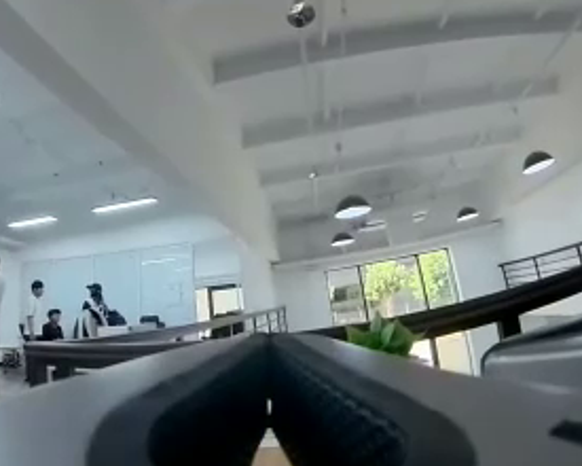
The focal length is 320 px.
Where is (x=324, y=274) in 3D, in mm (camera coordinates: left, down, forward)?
(-692, 851, 6626)

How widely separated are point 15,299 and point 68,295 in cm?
116.3

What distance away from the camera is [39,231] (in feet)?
16.983

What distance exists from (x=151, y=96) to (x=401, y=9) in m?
2.934

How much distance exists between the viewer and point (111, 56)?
4.478 ft

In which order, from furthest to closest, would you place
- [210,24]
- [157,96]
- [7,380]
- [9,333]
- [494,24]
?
[9,333], [7,380], [494,24], [210,24], [157,96]

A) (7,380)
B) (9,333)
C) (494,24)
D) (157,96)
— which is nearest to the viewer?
(157,96)

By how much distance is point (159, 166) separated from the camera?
2146 millimetres

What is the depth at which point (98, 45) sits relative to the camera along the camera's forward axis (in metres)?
1.239

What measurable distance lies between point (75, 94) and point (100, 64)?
0.206 meters

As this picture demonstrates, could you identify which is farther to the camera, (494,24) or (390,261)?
(390,261)

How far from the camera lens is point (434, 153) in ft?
19.408

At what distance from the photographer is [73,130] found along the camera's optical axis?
3551 mm

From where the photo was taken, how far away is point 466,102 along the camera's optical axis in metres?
4.659

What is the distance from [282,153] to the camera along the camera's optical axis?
547.3 centimetres

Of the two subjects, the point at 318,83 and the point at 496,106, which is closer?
the point at 318,83

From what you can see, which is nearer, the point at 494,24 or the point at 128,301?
the point at 494,24

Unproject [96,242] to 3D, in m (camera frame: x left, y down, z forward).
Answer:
(3.621, 0.283, 5.403)

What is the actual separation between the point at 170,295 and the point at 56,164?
2958 mm

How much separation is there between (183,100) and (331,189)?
4600 mm

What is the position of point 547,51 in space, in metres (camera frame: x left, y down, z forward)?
(-4.045, -2.568, 3.743)

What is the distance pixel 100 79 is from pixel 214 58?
233.8 cm

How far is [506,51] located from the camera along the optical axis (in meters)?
3.704
